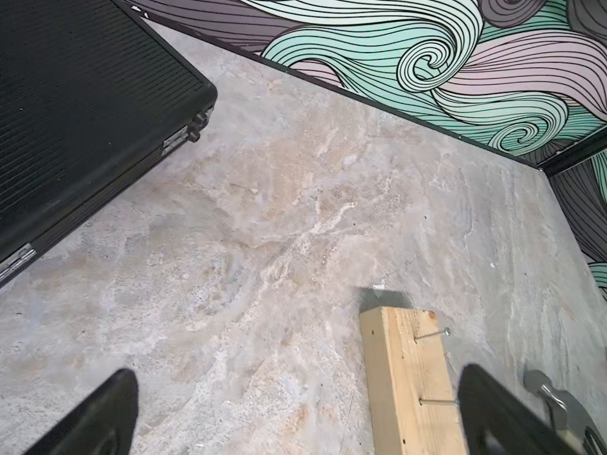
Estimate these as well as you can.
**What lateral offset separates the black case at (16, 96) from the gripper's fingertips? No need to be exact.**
Left: 22 centimetres.

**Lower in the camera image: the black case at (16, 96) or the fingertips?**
The fingertips.

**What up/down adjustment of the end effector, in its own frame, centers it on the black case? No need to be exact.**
Up: 3 centimetres.

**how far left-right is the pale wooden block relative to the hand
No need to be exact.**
Right: 11 centimetres.

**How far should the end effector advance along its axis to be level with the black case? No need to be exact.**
20 centimetres.

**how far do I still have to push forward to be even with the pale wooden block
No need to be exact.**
11 centimetres.

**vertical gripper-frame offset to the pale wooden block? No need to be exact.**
Down: 24 centimetres.

